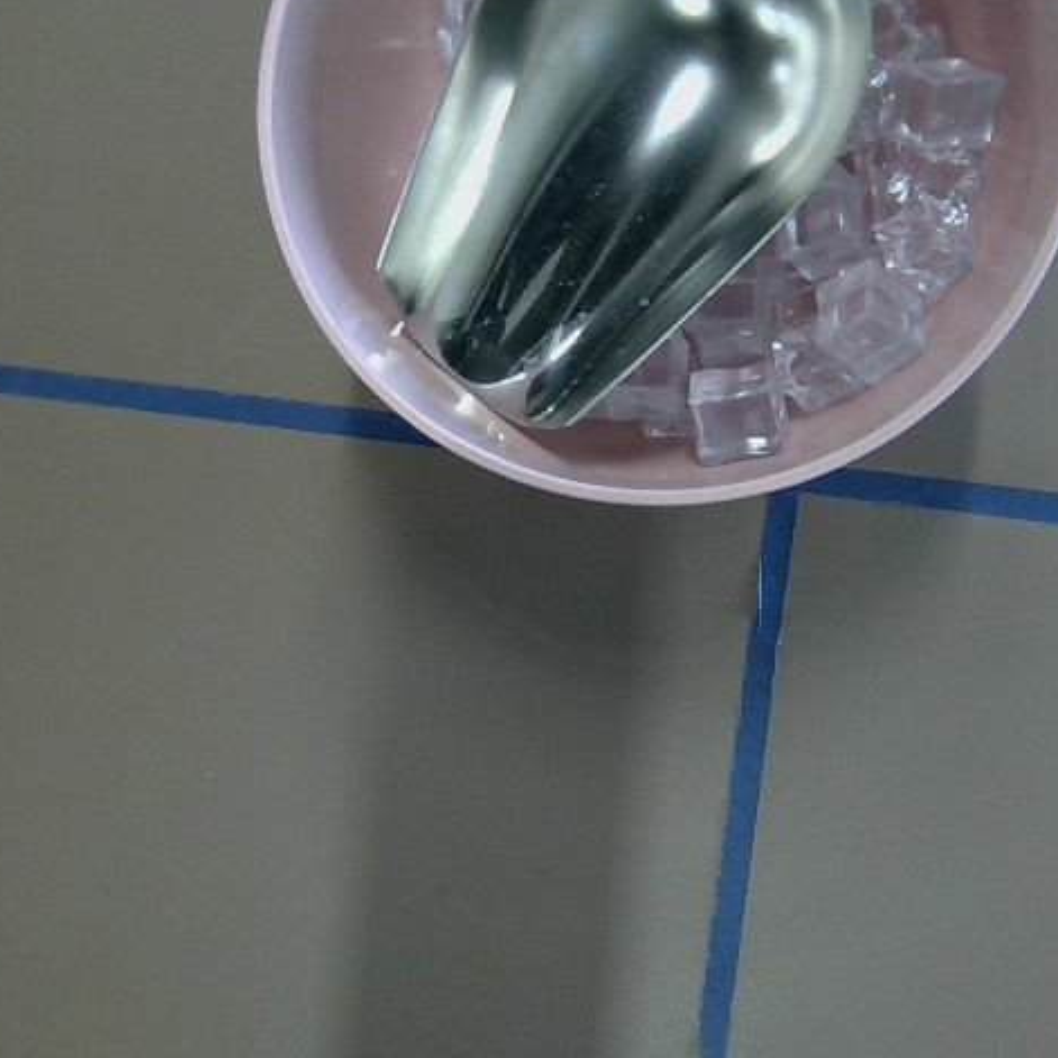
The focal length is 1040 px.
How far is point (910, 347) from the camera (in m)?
0.281
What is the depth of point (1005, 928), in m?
0.325
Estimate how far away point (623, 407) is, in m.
0.290
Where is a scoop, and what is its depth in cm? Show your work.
Pixel: (625, 135)
Opposite edges: (441, 101), (769, 232)
Apparent size = √((769 − 441)² + (232 − 101)²) = 353 px
True size ≈ 9.1 cm
Depth = focal length × true size / apparent size = 1040 × 9.1 / 353 = 26.8 cm
